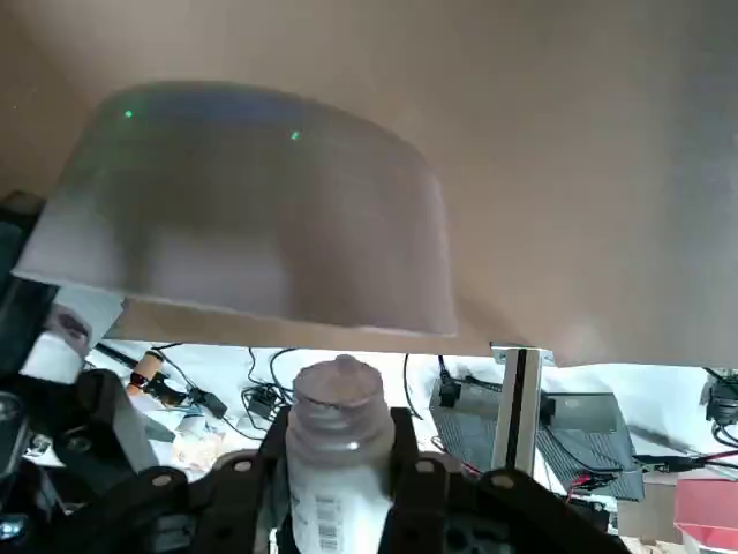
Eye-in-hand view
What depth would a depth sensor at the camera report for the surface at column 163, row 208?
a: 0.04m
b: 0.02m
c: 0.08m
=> c
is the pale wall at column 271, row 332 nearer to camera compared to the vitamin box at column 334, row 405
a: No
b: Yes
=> a
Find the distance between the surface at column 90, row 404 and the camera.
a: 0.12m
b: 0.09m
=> a
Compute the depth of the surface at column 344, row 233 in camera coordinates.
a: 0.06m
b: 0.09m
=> b
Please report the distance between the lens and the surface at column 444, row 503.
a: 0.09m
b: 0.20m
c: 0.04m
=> a
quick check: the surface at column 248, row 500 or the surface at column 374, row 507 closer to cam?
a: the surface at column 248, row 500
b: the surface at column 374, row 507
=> a
